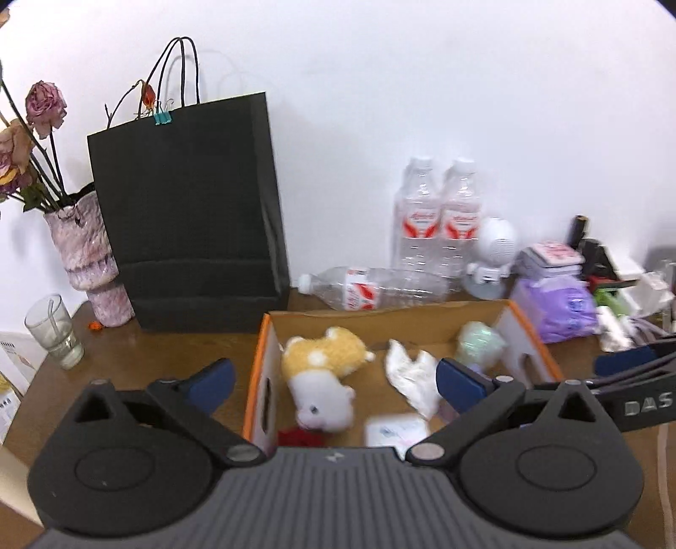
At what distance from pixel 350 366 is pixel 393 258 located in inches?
8.95

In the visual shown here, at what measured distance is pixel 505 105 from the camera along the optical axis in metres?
0.380

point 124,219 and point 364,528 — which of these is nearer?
point 364,528

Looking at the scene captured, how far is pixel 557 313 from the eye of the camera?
1.254 ft

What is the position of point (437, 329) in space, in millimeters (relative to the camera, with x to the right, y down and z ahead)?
(135, 62, 405)

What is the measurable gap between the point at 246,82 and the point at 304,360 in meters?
0.376

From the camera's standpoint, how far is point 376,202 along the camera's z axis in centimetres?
47.9

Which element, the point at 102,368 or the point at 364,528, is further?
the point at 102,368

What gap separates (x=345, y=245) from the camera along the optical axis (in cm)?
52.1

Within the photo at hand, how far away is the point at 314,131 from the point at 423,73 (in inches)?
7.08

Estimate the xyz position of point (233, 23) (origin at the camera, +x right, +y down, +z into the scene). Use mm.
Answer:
(-142, -357, 305)

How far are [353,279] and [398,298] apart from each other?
70mm

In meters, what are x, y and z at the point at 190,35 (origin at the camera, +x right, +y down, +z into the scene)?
(-0.206, -0.350, 0.307)

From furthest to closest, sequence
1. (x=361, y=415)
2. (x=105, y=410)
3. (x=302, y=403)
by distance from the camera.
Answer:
(x=361, y=415) → (x=302, y=403) → (x=105, y=410)

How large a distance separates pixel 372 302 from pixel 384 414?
0.559ft

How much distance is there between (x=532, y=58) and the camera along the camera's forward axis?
327mm

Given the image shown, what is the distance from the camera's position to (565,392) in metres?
0.073

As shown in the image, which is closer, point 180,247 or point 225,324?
point 180,247

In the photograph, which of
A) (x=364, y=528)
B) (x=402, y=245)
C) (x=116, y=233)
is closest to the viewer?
(x=364, y=528)

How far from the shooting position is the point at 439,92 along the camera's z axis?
0.377 metres

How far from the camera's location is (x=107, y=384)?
77 mm

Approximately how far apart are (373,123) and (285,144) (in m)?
0.129

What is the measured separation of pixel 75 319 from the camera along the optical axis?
1.572ft
